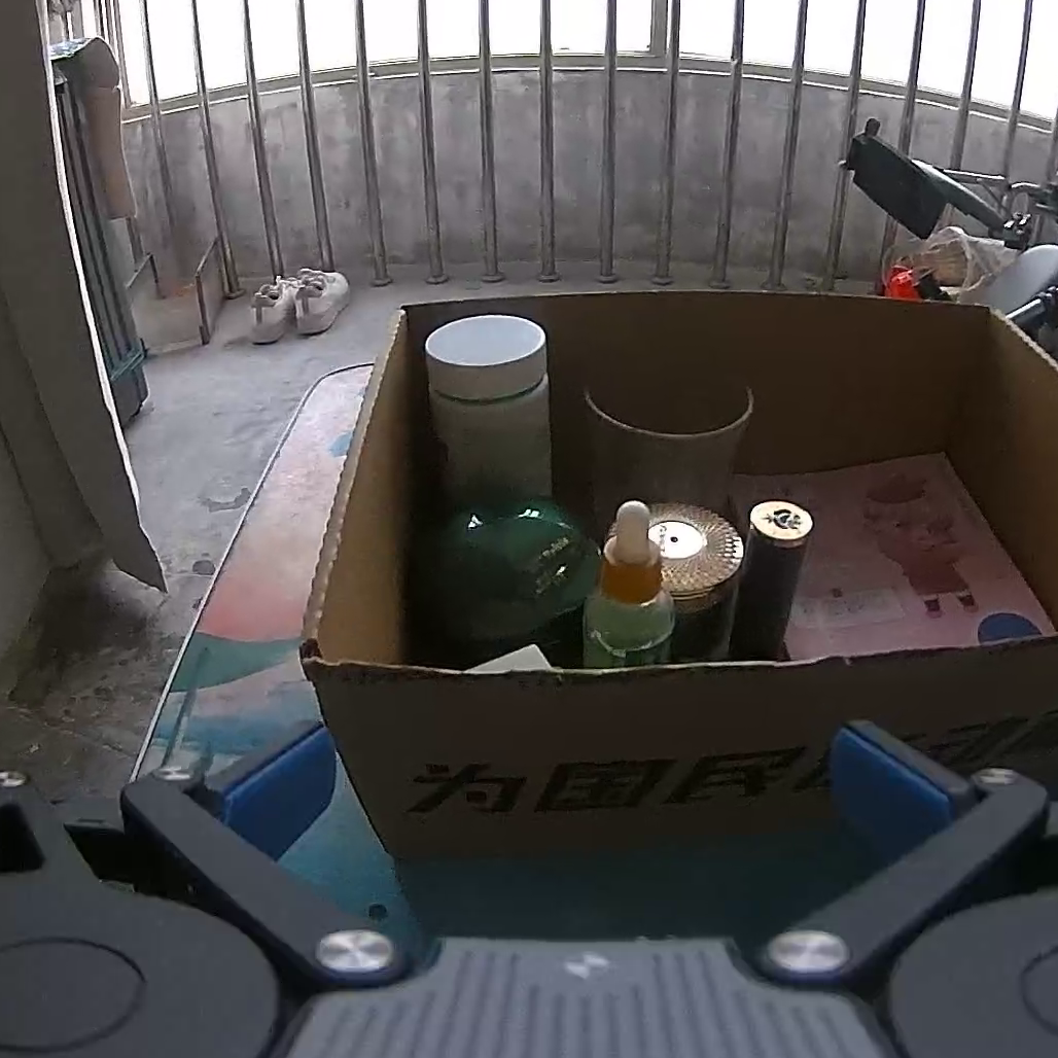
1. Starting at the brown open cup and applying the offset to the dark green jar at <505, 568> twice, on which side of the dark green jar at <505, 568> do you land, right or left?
left
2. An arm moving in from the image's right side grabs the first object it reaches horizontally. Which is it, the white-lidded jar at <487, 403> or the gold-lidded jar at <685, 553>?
the gold-lidded jar
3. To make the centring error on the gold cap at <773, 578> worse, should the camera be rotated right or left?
left
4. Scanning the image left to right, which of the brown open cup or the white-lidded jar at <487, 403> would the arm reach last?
the brown open cup
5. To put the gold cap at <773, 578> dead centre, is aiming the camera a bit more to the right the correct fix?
yes
